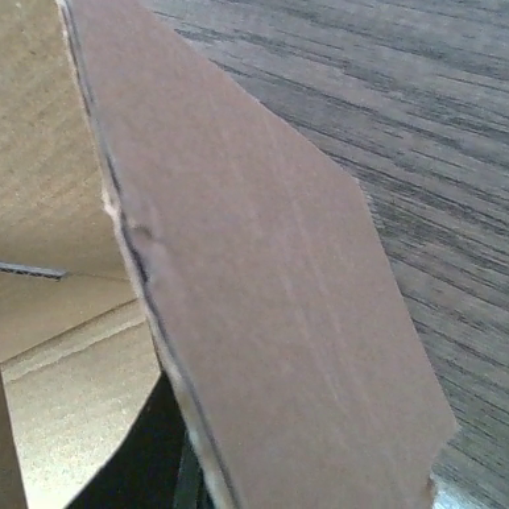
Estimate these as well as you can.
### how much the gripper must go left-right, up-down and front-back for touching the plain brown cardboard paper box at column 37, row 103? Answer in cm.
2.1 left, 5.5 up, 1.0 back

